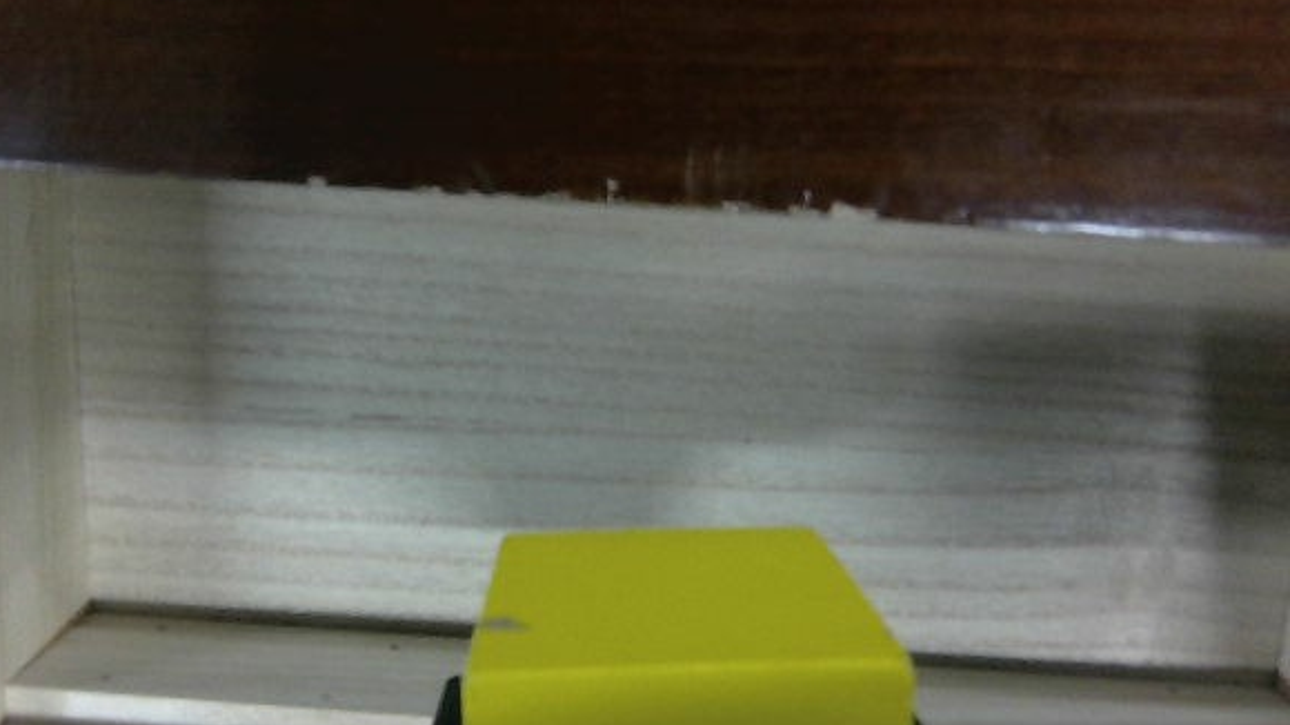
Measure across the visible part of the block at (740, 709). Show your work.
Physical size ≈ 5.0 cm
Edges: (463, 709), (913, 709)
Size in the image = 913 - 463 = 450 px
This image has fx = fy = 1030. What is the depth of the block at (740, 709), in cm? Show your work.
Distance = focal length * physical size / size in the image = 1030 * 5.0 / 450 = 11.4 cm
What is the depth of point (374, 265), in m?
0.23
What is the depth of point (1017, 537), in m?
0.24
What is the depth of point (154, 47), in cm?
14.0
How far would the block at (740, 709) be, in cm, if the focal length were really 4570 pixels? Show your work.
Distance = focal length * physical size / size in the image = 4570 * 5.0 / 450 = 50.8 cm
